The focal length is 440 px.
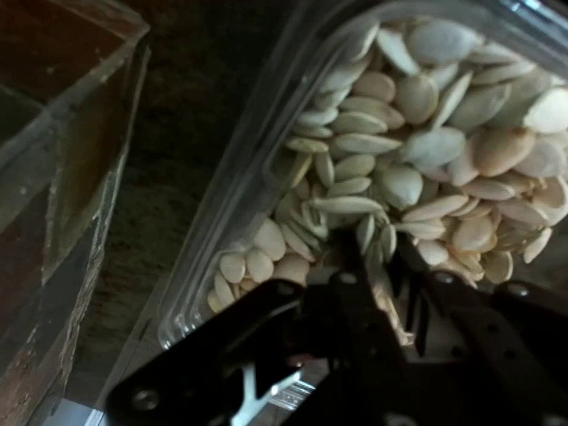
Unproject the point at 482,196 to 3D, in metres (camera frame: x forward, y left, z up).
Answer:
(0.146, -0.066, 0.005)

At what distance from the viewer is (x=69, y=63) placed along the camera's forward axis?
13.6 cm

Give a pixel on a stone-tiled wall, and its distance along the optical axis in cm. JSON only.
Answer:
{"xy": [20, 176], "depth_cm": 11.9}

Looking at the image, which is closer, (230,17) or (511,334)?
(511,334)

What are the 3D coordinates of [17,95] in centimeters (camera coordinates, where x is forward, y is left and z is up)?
(12.0, 7.2, 3.2)

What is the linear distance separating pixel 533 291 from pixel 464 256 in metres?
0.056

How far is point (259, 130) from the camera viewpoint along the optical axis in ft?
0.441

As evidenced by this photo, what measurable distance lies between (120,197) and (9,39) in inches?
4.49

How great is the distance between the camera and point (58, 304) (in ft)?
0.749

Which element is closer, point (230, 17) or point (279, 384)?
point (279, 384)

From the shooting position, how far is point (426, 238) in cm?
16.6

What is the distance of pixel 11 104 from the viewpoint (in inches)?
4.61

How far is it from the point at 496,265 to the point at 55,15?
7.30 inches

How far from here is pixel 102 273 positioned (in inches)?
11.33

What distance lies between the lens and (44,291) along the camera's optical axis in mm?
190

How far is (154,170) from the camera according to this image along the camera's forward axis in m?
0.218

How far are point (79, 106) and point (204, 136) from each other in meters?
0.071

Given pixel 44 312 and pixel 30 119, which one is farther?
pixel 44 312
